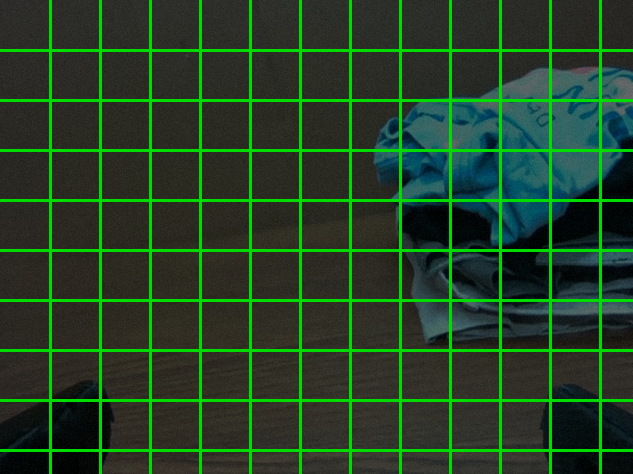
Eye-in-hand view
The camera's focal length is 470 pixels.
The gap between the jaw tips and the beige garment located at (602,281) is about 32.6 centimeters.
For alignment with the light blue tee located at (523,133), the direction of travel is right.
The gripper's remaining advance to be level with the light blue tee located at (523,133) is 27.5 centimeters.
